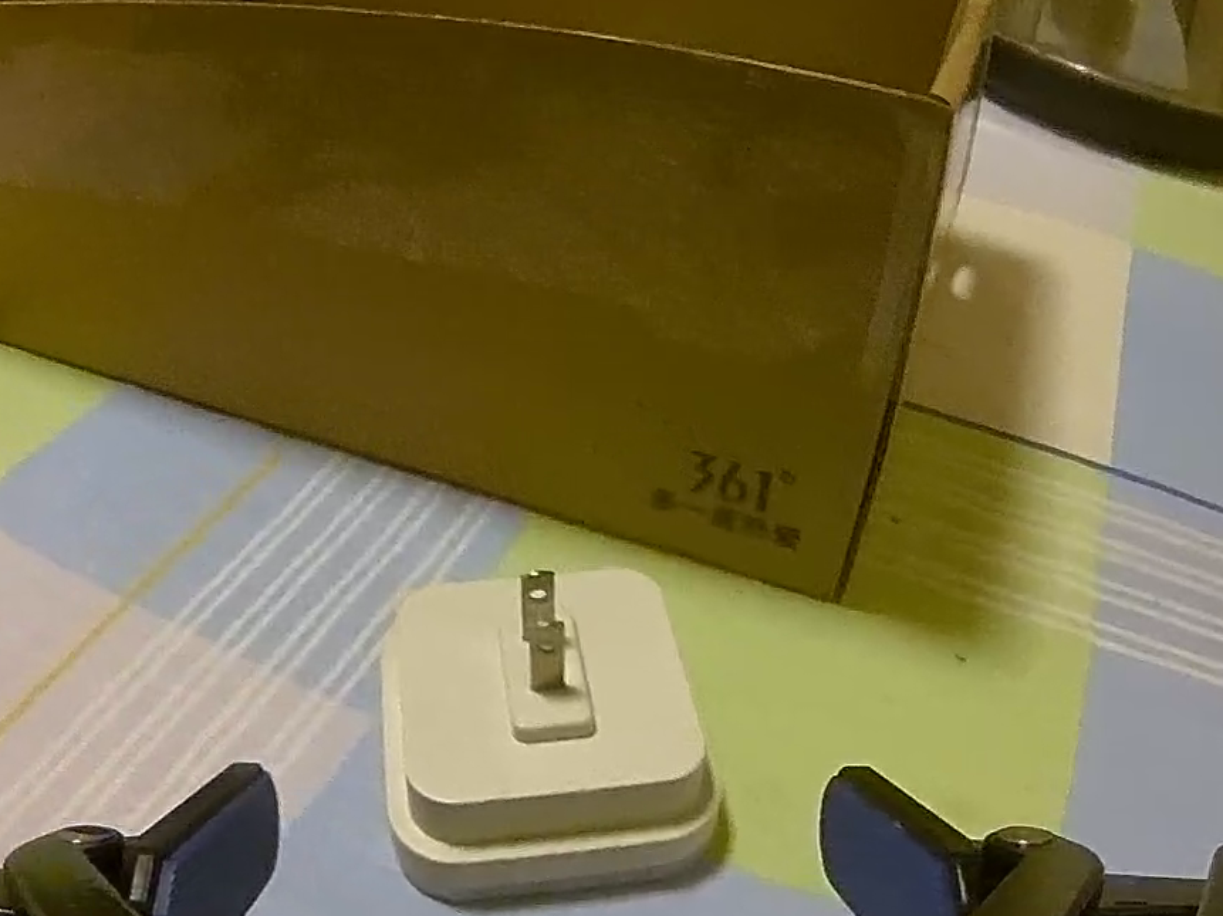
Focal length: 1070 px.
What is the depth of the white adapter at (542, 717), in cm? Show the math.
Actual size ≈ 5.9 cm
Edge pixels: (526, 577), (562, 887)
Apparent size = √((562 − 526)² + (887 − 577)²) = 312 px
Distance from the camera = focal length × actual size / apparent size = 1070 × 5.9 / 312 = 20.2 cm
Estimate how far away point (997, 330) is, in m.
0.35
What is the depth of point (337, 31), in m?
0.20
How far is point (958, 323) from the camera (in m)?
0.35
